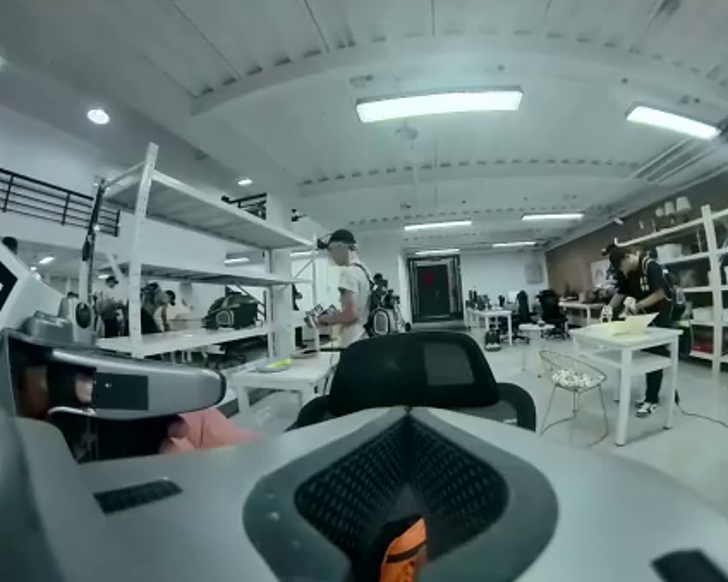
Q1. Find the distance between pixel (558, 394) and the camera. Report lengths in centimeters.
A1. 231.0 cm

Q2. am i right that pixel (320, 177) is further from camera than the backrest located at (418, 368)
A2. yes

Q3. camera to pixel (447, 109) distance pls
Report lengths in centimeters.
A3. 157.6 cm

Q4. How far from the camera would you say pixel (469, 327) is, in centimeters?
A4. 565.1 cm

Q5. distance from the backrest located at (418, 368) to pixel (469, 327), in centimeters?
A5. 564.9 cm

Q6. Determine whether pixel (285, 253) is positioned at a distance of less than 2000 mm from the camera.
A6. no

